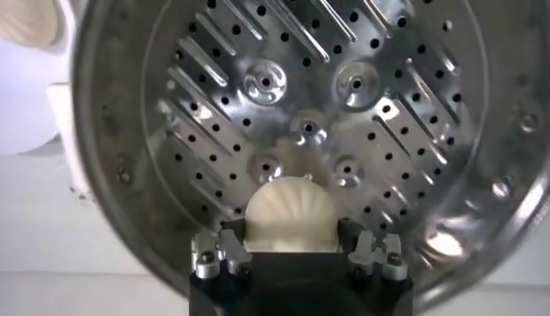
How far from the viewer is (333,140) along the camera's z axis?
0.243 m

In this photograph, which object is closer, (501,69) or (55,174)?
(501,69)

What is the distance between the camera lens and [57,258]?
0.503 metres

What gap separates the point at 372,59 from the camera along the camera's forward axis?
0.216 meters

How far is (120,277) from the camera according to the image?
510 millimetres

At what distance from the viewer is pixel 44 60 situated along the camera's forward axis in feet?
1.209

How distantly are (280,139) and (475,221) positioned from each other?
0.164 meters

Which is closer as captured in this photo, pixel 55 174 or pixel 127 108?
pixel 127 108

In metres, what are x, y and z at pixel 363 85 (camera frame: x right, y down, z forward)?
(0.067, -0.060, 0.224)

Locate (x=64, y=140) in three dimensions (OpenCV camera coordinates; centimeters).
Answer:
(-16.1, -1.6, 21.2)

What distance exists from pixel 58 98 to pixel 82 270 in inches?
17.36

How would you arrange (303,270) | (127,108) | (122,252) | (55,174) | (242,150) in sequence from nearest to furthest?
(303,270), (127,108), (242,150), (55,174), (122,252)

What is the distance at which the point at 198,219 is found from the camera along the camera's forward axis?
0.917ft

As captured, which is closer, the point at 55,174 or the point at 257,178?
the point at 257,178

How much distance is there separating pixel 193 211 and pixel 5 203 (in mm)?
410

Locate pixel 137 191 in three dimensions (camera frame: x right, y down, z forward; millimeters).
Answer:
(-112, 24, 226)

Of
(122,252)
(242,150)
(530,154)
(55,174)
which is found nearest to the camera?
(530,154)

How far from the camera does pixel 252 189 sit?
0.872 feet

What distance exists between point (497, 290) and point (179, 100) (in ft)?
1.849

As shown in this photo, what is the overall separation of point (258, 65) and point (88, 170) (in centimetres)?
14.2

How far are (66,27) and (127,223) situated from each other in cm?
28.7

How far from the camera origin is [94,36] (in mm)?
164

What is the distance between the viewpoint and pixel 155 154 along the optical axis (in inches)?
10.04
